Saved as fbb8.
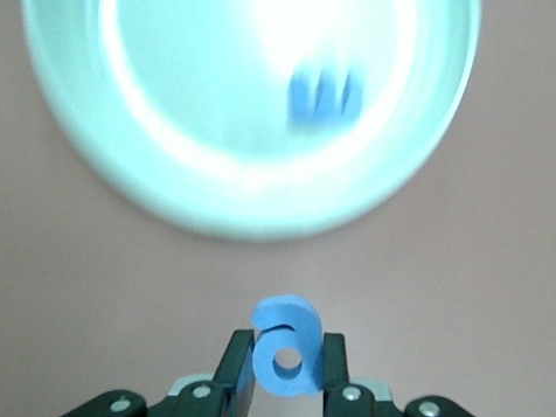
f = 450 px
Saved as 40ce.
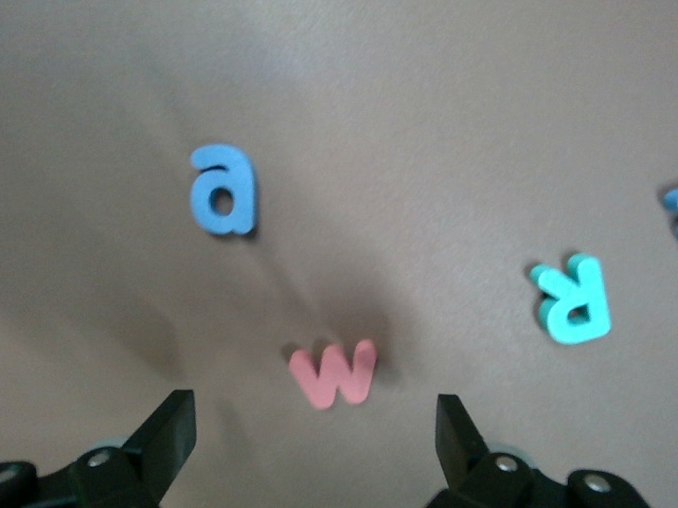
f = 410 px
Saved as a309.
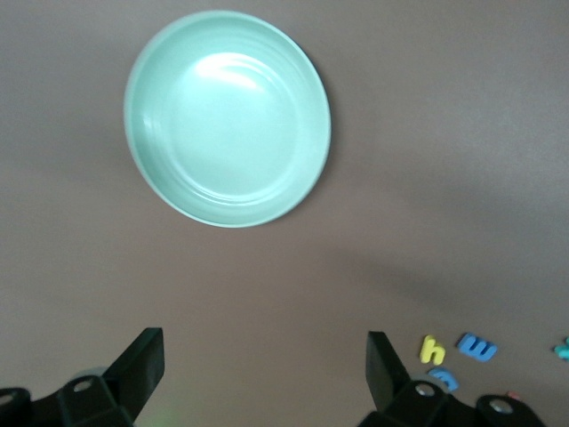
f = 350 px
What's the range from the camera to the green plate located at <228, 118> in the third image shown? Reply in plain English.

The depth is 34.8 centimeters.

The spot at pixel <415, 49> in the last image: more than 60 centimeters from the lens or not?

no

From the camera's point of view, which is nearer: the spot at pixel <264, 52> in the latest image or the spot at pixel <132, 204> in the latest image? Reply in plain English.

Going with the spot at pixel <264, 52> in the latest image.

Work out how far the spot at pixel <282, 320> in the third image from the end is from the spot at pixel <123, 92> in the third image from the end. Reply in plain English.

Best guess: 13.7 centimeters.

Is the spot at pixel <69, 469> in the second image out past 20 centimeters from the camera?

no

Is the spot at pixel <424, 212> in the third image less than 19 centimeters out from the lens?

no

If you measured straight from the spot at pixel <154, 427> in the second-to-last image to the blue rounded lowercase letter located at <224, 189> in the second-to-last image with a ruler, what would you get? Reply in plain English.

Estimated: 8.6 centimeters.

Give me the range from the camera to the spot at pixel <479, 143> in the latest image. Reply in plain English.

Approximately 33.3 centimeters.

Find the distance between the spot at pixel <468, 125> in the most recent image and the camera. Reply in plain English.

Looks like 32.9 centimeters.

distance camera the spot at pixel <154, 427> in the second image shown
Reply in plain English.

Roughly 12.2 centimeters from the viewpoint.

